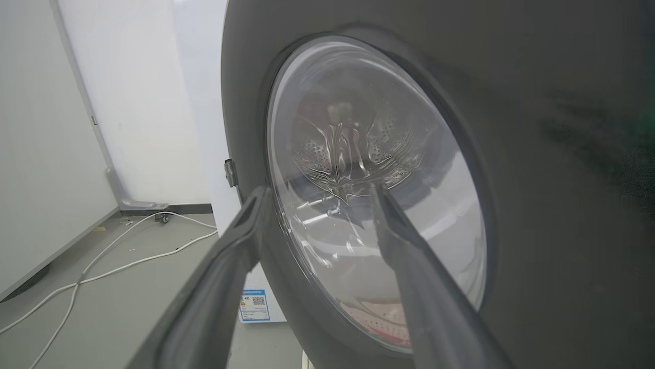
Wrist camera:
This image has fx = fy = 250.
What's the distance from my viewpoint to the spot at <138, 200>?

Roughly 44.9in from the viewpoint.

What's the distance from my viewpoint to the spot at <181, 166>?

Roughly 42.4in from the viewpoint.

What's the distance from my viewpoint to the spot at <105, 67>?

Roughly 35.7in from the viewpoint.

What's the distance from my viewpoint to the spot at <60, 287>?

Roughly 31.0in from the viewpoint.

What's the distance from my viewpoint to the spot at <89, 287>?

Roughly 31.3in from the viewpoint.

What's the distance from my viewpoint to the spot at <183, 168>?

Roughly 42.6in from the viewpoint.

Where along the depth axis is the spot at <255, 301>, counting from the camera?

The depth is 23.5in.

